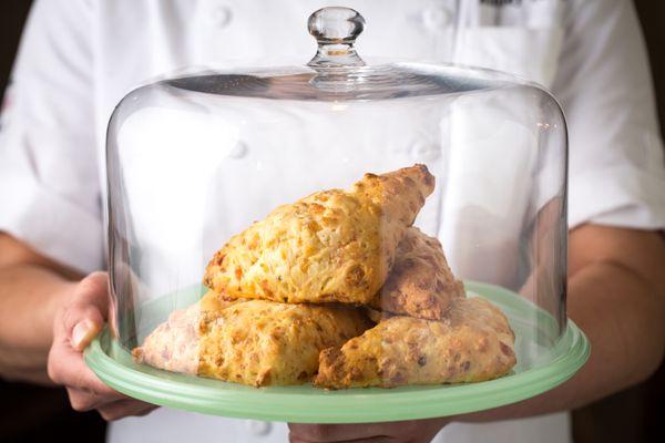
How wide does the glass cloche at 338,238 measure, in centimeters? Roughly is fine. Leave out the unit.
26

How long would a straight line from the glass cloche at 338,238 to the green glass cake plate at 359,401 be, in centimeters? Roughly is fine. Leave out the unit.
10

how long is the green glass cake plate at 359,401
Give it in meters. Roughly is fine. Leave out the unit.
0.27

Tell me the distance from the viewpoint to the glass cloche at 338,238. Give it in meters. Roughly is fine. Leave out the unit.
0.75

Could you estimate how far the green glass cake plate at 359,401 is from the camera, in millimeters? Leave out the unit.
706

